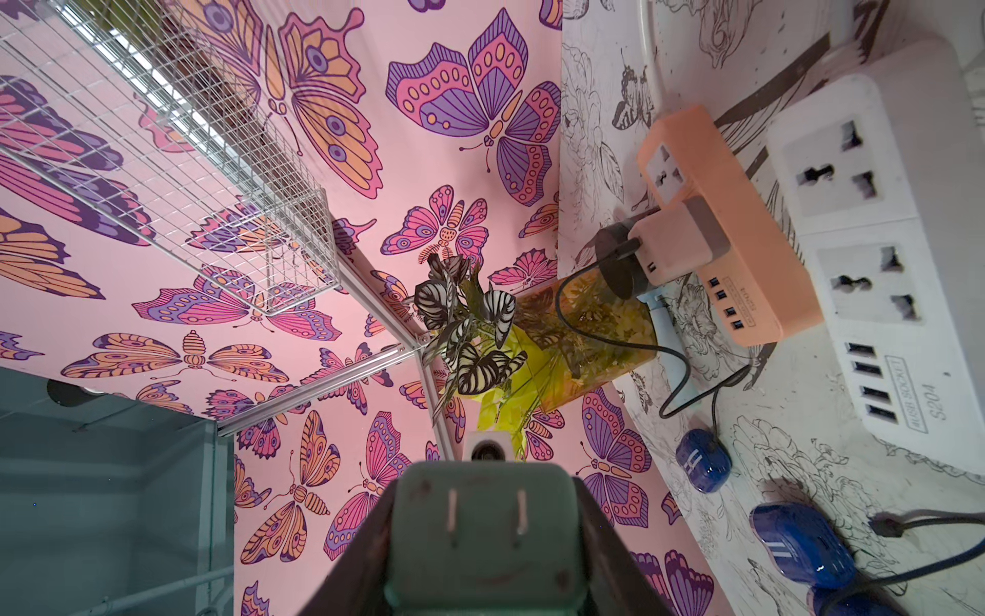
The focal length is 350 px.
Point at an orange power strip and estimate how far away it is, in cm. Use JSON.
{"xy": [735, 241], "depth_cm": 21.7}
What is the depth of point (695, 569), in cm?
64.2
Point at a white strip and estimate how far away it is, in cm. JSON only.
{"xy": [880, 241], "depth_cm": 14.1}
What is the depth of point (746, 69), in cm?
19.9
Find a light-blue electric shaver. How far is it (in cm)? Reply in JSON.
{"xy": [664, 325], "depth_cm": 38.4}
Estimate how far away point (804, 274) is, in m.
0.209
